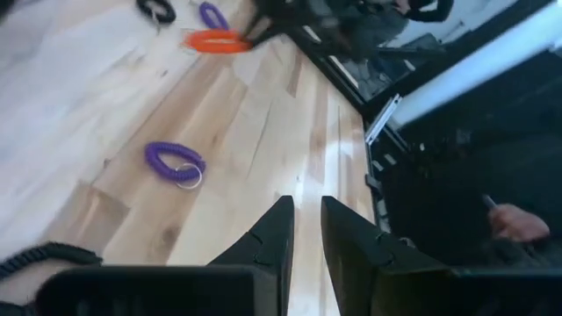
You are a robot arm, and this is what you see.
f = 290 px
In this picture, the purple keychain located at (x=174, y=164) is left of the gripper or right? Left
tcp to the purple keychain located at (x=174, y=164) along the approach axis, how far 160 millimeters
